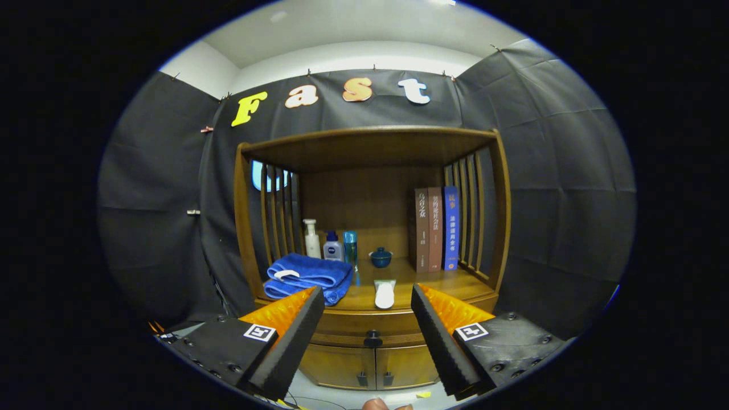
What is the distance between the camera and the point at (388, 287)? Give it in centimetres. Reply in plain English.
By my estimate, the point at (388, 287) is 36.7 cm from the camera.
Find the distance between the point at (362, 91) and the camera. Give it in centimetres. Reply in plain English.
From the viewpoint of this photo, the point at (362, 91) is 99.7 cm away.
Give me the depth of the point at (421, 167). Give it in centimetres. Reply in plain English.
The distance between the lens and the point at (421, 167) is 62.4 cm.
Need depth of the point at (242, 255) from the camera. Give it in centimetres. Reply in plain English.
Relative to the camera, the point at (242, 255) sits at a depth of 31.4 cm.
